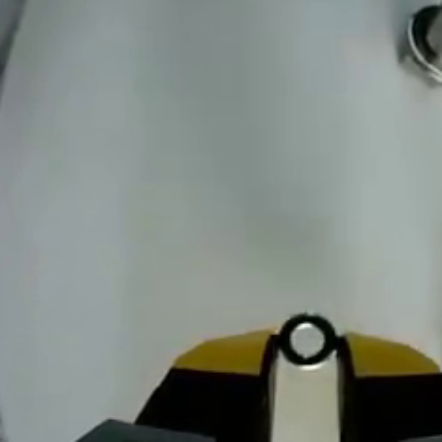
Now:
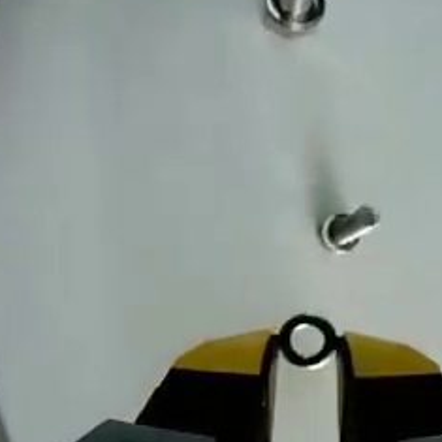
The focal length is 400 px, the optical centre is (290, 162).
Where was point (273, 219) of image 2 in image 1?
hidden
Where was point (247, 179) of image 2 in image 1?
[367, 292]
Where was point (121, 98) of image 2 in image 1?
[192, 153]
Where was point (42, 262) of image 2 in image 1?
[76, 361]
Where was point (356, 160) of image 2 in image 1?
out of view
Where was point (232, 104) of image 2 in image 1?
[353, 180]
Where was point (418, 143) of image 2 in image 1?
out of view
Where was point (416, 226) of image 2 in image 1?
out of view
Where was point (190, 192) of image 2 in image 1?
[287, 304]
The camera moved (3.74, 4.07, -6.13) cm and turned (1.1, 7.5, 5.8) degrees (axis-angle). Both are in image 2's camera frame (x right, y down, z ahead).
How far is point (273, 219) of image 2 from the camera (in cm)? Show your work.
Match in image 1: hidden, so can't triangulate
Estimated depth ≈ 20.2 cm
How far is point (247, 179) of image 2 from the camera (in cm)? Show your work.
Match in image 1: (367, 292)
Lens distortion: too large to triangulate
Estimated depth ≈ 20.7 cm
